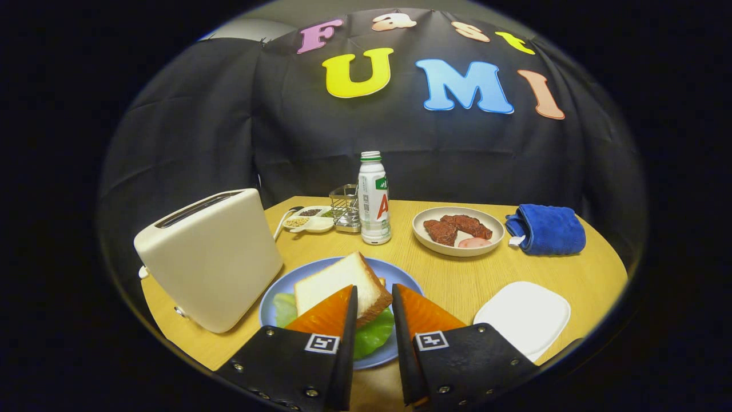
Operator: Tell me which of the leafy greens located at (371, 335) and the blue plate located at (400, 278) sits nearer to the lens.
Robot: Between the leafy greens located at (371, 335) and the blue plate located at (400, 278), the one that comes first in depth is the leafy greens.
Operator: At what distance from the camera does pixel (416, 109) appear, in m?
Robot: In camera coordinates, pixel (416, 109) has a depth of 0.536 meters.
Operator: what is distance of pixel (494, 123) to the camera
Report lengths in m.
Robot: The distance from the camera to pixel (494, 123) is 0.459 meters.
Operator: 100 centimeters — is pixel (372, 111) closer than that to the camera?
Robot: Yes.
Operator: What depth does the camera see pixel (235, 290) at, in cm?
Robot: The estimated depth of pixel (235, 290) from the camera is 16.1 centimeters.
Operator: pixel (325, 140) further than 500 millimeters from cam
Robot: Yes.
